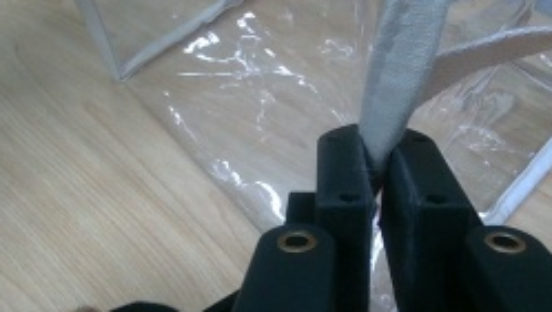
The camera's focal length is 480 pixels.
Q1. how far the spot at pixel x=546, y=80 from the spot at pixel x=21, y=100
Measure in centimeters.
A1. 34.6 centimeters

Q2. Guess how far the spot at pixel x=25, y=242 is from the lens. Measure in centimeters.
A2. 27.8 centimeters

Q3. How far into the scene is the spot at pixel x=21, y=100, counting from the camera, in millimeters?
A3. 339 millimeters

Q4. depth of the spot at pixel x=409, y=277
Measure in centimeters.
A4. 7.9 centimeters

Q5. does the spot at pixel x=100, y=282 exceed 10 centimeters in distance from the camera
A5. Yes

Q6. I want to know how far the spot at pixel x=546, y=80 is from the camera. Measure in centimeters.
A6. 29.1 centimeters

